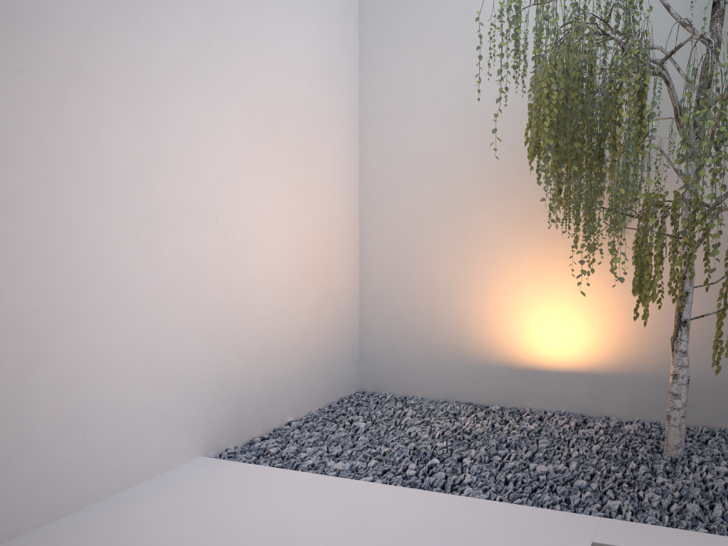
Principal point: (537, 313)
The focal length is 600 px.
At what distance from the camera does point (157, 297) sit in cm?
280

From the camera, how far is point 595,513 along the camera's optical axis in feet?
8.65

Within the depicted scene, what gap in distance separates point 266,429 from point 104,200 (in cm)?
159

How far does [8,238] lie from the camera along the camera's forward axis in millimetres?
2193

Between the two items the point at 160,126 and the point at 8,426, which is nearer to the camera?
the point at 8,426

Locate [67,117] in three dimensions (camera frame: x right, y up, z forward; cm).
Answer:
(-185, 77, 236)

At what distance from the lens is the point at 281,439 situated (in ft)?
11.4

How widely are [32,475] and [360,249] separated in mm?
2425

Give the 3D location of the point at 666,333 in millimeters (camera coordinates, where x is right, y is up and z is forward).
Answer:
(864, -126, 3838)

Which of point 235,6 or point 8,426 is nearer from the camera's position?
point 8,426

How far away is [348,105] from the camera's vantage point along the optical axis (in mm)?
4135

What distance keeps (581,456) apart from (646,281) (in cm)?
129

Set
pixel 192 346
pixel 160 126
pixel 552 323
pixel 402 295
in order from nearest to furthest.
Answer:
pixel 160 126
pixel 192 346
pixel 552 323
pixel 402 295

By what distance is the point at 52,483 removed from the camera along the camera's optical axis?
241 cm

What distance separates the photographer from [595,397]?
4.02 m

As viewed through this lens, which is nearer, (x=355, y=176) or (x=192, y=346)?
(x=192, y=346)

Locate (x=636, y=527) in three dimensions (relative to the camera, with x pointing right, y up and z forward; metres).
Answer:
(0.45, -0.88, 2.47)

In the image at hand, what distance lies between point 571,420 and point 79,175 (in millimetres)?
2887

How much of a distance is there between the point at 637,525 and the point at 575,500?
0.37 meters

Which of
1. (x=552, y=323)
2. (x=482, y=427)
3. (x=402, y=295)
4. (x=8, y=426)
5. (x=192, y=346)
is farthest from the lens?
(x=402, y=295)

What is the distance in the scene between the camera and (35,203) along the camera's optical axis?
89.3 inches

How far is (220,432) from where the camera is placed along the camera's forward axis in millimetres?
3242

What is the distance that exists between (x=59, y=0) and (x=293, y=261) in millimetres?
1703
